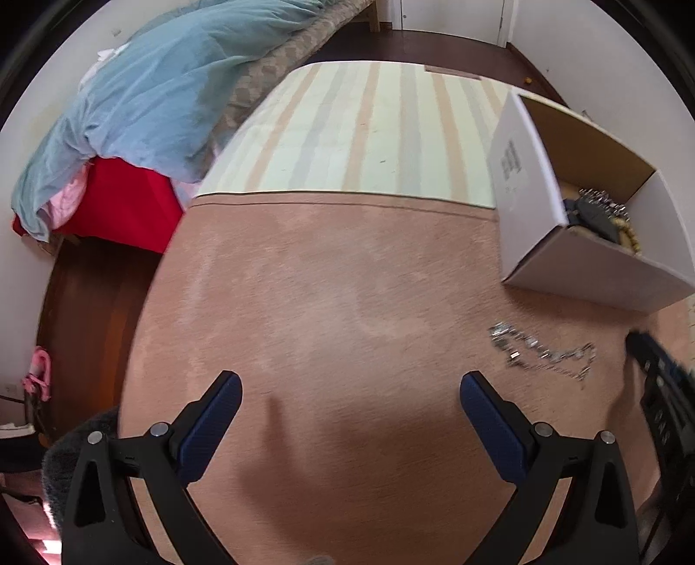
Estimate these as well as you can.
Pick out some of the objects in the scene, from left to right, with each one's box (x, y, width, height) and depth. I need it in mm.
- striped cloth: [198, 61, 314, 147]; 204 mm
- silver chain bracelet: [489, 322, 107, 59]; 139 mm

